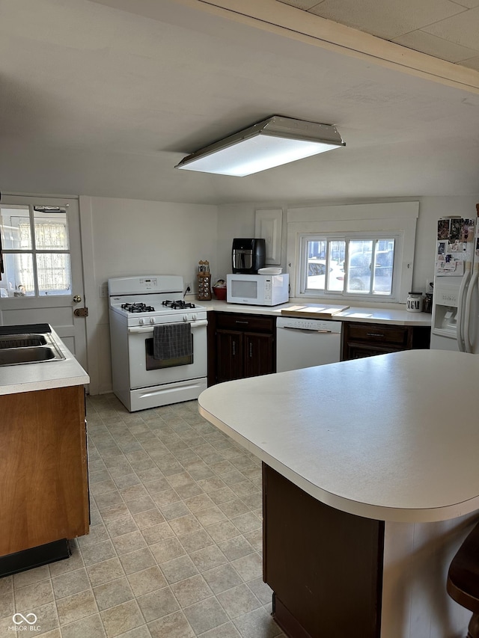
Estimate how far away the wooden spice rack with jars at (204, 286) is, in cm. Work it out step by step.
Opposite edges: (204, 272), (204, 301)
True span: about 30.4 cm
Apparent span = 301 - 272 = 29 px
Focal length: about 440 px
Depth = focal length * true span / apparent span = 440 * 30.4 / 29 = 461.2 cm
